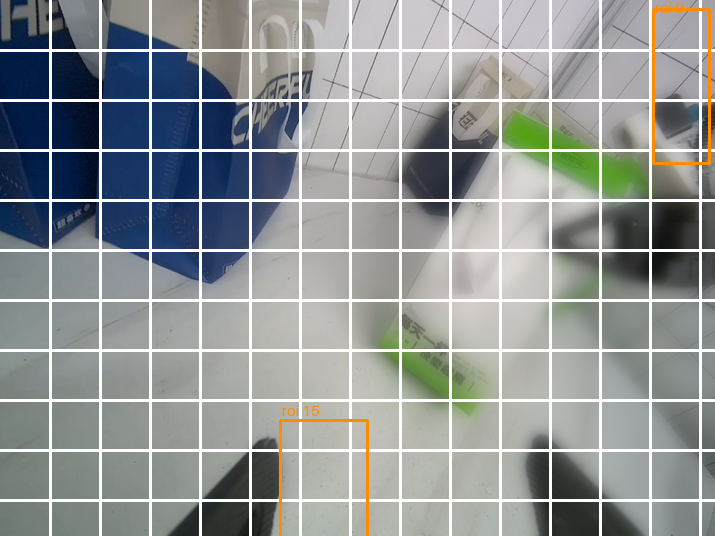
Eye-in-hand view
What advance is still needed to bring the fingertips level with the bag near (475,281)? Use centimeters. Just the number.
22.4
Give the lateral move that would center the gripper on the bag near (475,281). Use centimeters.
8.3 right
